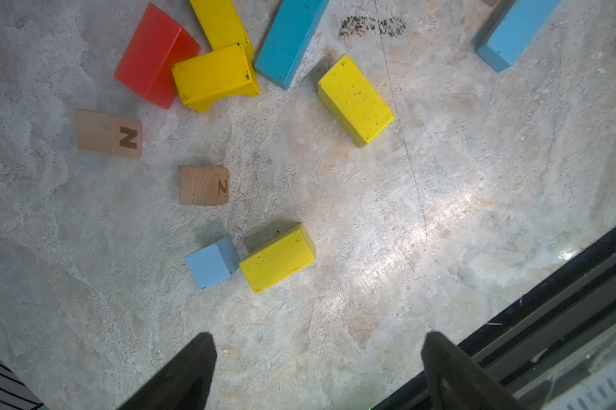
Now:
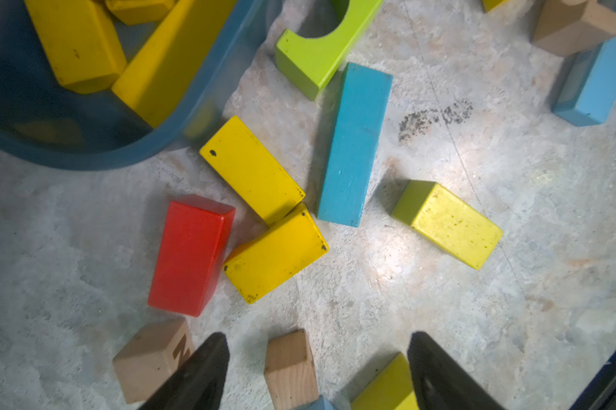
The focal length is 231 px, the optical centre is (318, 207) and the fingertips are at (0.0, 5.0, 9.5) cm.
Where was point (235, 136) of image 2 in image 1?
out of view
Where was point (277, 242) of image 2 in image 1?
[214, 62]
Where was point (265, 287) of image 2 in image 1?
[198, 93]
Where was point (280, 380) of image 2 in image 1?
[189, 173]
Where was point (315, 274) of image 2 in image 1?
[247, 125]
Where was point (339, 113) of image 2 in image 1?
out of view
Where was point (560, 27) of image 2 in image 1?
out of view
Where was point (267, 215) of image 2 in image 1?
[217, 49]
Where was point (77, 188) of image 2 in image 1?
out of view
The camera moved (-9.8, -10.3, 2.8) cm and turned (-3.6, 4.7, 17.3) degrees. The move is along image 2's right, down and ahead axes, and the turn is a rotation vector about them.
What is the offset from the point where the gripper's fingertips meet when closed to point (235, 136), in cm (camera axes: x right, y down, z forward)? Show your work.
Match in image 1: out of view, so can't triangulate
Depth by eye ≈ 13.3 cm
Right of the camera ≈ -4.8 cm
Down from the camera ≈ -3.9 cm
From the fingertips = (right, down, depth) − fingertips = (-4.8, -3.9, 13.3) − (0.0, 5.0, 9.5) = (-4.8, -8.9, 3.8) cm
Between the fingers? no
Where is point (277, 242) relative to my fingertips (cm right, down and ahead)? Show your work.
Match in image 1: (214, 62)
Lens distortion: small, but non-square pixels can throw off triangulation
Depth by eye ≈ 13.2 cm
Right of the camera = (x − centre x) × depth / focal length = (277 − 318) × 13.2 / 231 = -2.3 cm
Down from the camera = (y − centre y) × depth / focal length = (242 − 207) × 13.2 / 231 = 2.0 cm
From the fingertips = (right, down, depth) − fingertips = (-2.3, 2.0, 13.2) − (0.0, 5.0, 9.5) = (-2.3, -3.0, 3.7) cm
Between the fingers? no
